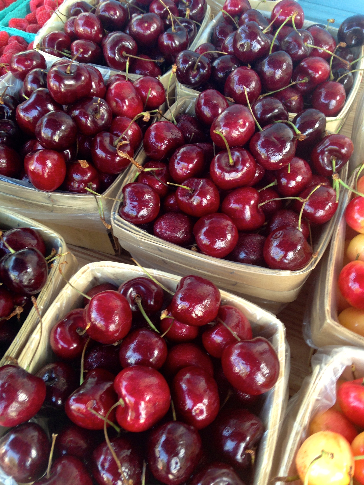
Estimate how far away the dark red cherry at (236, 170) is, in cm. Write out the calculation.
Opposite edges: (209, 168), (256, 168)
True size ≈ 2.8 cm
Size in the image = 256 - 209 = 47 px
Focal length ≈ 460 px
Distance = focal length × true size / size in the image = 460 × 2.8 / 47 = 27.4 cm
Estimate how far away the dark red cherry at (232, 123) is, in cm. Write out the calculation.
Opposite edges: (210, 126), (255, 126)
True size ≈ 2.8 cm
Size in the image = 255 - 210 = 45 px
Distance = focal length × true size / size in the image = 460 × 2.8 / 45 = 28.6 cm
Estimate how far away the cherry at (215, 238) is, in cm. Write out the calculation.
Opposite edges: (194, 235), (238, 235)
True size ≈ 2.6 cm
Size in the image = 238 - 194 = 44 px
Distance = focal length × true size / size in the image = 460 × 2.6 / 44 = 27.2 cm
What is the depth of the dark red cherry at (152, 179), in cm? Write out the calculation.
Opposite edges: (143, 167), (169, 186)
True size ≈ 2.1 cm
Size in the image = √((169 - 143)² + (186 - 167)²) = 32 px
Distance = focal length × true size / size in the image = 460 × 2.1 / 32 = 30.2 cm
